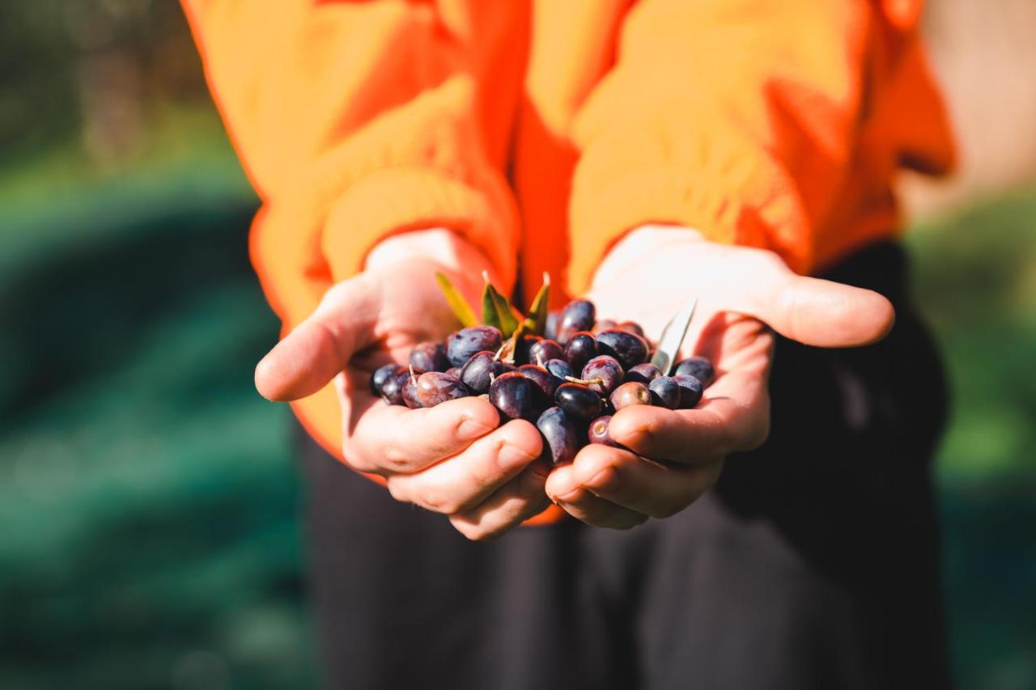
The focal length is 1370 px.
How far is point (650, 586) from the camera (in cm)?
70.2
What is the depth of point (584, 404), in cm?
54.0
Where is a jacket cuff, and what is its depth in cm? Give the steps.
Location: (418, 211)
Endpoints: (328, 218), (516, 216)
Span in the image = sqrt((516 - 328)**2 + (218 - 216)**2) = 188 px
True span ~ 8.8 cm
Depth = focal length * true span / span in the image = 1370 * 8.8 / 188 = 64.1 cm
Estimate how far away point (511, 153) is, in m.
0.738
